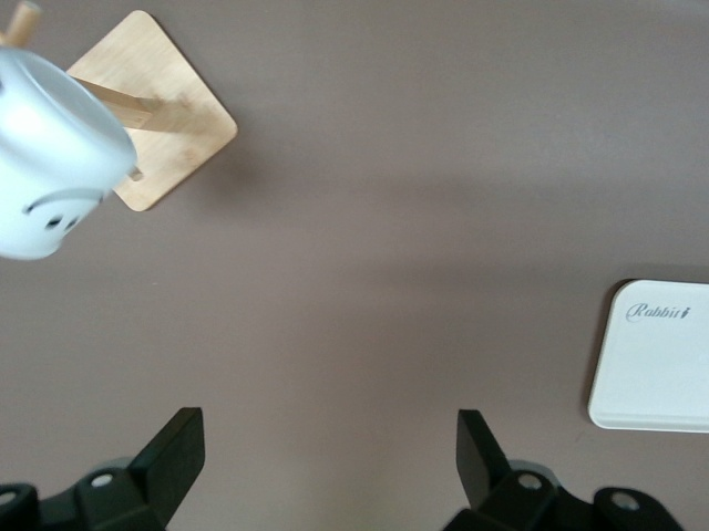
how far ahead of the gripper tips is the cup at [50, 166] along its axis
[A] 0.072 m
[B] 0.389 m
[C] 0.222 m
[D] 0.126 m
A
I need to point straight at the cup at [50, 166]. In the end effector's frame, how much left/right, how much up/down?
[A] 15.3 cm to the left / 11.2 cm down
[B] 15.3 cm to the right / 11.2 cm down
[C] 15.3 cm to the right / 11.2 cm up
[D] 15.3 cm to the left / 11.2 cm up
D
